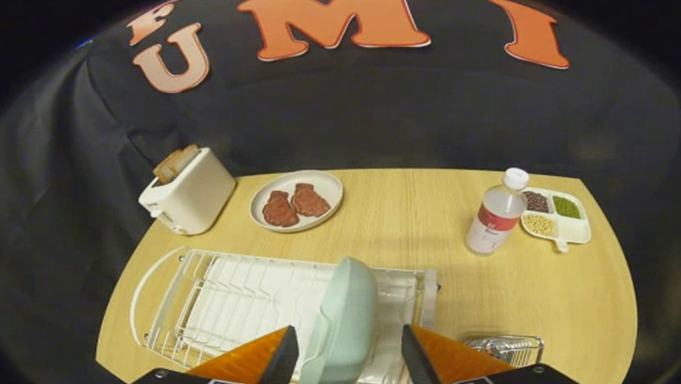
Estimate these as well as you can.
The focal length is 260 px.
How far is the wooden counter located at (407,222) to the white toaster located at (188,191) (m)? Reply in plain English. Roughly 0.439 metres.
How far is the spot at pixel (432,357) to the spot at pixel (500,216) (m)? Reply in plain English. Roughly 0.253 metres.
How far is the spot at pixel (231,307) to the spot at pixel (389,258) (m)? Reply in plain English. Roughly 0.276 metres.
How far is the spot at pixel (412,147) to the spot at pixel (497,124) (m)? Reply in plain English. Roughly 0.216 metres.
How far off is the wooden counter located at (407,222) from whoever took this picture (m)? Reply in plain English. 0.437 metres from the camera.
What depth does the camera see the white toaster located at (188,191) at (m)? Reply in plain English. That's 0.451 metres.
the camera and the spot at pixel (497,124) more than 0.2 metres apart? True or false? true
